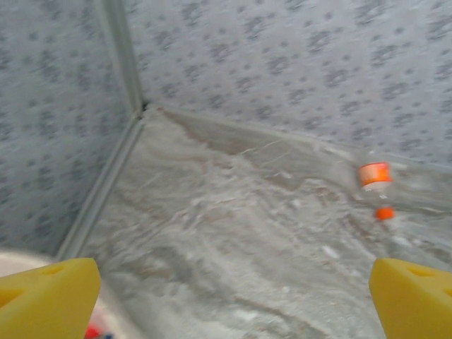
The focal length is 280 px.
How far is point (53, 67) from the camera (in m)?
0.405
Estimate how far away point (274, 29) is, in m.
0.486
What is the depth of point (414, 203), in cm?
59.7
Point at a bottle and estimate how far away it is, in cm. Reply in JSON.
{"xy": [374, 172], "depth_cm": 56.6}
